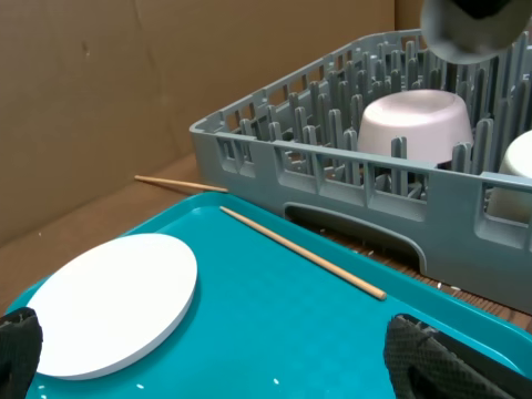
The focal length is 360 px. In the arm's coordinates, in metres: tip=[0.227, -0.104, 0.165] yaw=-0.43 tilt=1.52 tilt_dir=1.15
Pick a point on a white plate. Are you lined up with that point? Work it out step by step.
White plate: pixel (109, 304)
Going straight down, the gripper lands: below the picture
Error right in the picture ≈ -0.152 m
Error up in the picture ≈ 0.201 m
Picture right, in the arm's axes = (cos(yaw), sin(yaw)) = (cos(-0.43), sin(-0.43)) = (0.909, -0.417)
Picture up, in the arm's axes = (-sin(yaw), cos(yaw)) = (0.417, 0.909)
Move = error right · picture right + error up · picture up = -0.152 · (0.909, -0.417) + 0.201 · (0.417, 0.909) = (-0.054, 0.246) m
New position = tip + move = (0.227, -0.104) + (-0.054, 0.246) = (0.173, 0.142) m
Distance to move = √((-0.054)² + 0.246²) = 0.252 m
Lined up (within 0.02 m)? 0.252 ≥ 0.02, so no
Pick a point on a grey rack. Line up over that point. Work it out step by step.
Grey rack: pixel (276, 149)
Going straight down, the gripper lands: below the picture
Error right in the picture ≈ 0.048 m
Error up in the picture ≈ 0.297 m
Picture right, in the arm's axes = (cos(yaw), sin(yaw)) = (cos(-0.43), sin(-0.43)) = (0.909, -0.417)
Picture up, in the arm's axes = (-sin(yaw), cos(yaw)) = (0.417, 0.909)
Move = error right · picture right + error up · picture up = 0.048 · (0.909, -0.417) + 0.297 · (0.417, 0.909) = (0.167, 0.250) m
New position = tip + move = (0.227, -0.104) + (0.167, 0.250) = (0.394, 0.146) m
Distance to move = √(0.167² + 0.250²) = 0.301 m
Lined up before moving (within 0.02 m)? 0.301 ≥ 0.02, so no
